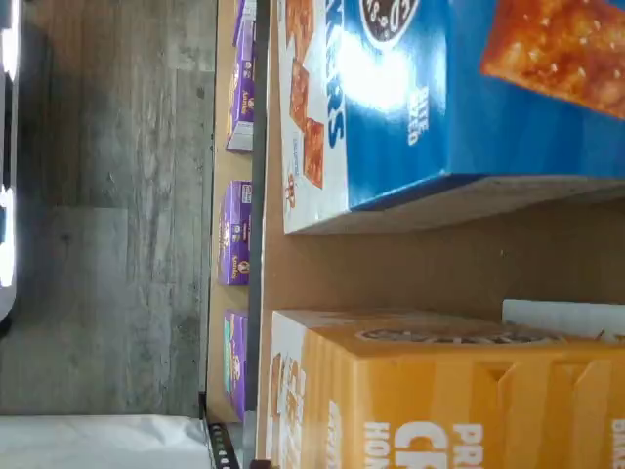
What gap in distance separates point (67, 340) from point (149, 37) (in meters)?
0.54

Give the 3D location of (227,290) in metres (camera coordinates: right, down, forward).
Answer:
(-0.155, 0.075, 0.970)

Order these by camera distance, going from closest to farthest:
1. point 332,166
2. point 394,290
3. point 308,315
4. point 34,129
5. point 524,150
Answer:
point 524,150
point 332,166
point 308,315
point 394,290
point 34,129

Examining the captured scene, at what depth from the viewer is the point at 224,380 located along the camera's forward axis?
93.8cm

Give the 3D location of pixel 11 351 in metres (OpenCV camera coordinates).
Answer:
(-0.500, 0.171, 0.958)

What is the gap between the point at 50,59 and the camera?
1.00 metres

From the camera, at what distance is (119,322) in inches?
39.28

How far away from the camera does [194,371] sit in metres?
1.02

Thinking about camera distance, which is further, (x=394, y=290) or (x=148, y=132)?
(x=148, y=132)

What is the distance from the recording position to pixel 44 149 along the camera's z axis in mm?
986

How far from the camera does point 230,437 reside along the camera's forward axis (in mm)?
953

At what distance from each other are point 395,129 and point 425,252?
20.0cm

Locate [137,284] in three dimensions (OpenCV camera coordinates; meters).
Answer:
(-0.313, 0.068, 1.008)

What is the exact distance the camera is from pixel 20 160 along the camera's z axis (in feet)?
3.20

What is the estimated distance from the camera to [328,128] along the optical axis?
226mm

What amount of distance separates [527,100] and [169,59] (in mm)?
1010

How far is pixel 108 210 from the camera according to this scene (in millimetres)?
1004

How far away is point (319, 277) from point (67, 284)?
0.77 m

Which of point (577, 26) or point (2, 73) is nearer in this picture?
point (577, 26)

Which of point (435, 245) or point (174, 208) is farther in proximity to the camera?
point (174, 208)

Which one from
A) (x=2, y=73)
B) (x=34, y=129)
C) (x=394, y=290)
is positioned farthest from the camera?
(x=34, y=129)

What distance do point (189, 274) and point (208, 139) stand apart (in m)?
0.24

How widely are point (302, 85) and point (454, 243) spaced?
0.14 meters
